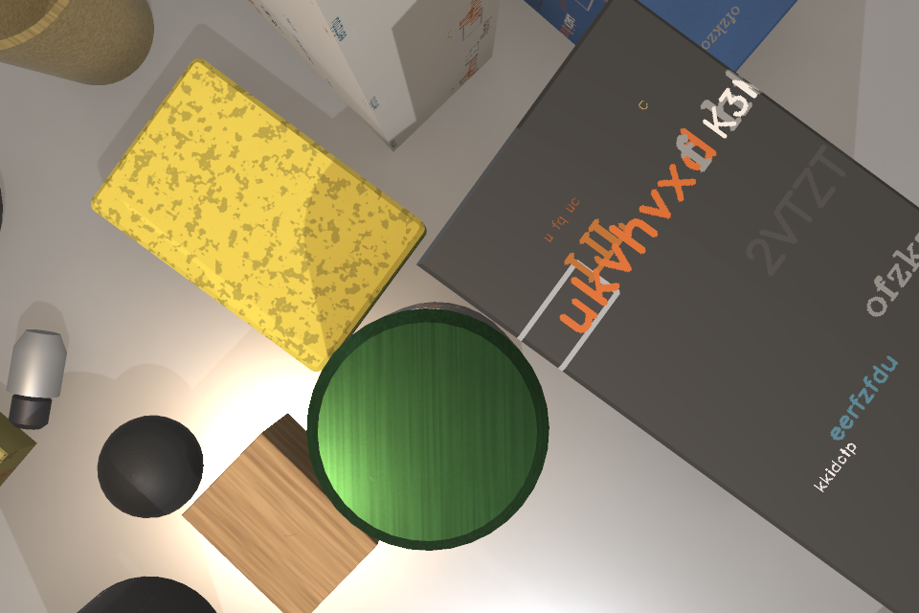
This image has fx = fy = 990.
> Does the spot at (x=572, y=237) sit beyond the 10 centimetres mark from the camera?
Yep
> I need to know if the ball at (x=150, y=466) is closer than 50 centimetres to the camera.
Yep
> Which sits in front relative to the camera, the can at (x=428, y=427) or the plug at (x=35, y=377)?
The can
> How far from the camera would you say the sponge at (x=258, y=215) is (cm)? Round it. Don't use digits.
Thirty-eight centimetres
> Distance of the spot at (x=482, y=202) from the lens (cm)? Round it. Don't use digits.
Eighteen centimetres
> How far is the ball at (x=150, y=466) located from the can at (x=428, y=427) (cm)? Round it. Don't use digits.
Thirteen centimetres
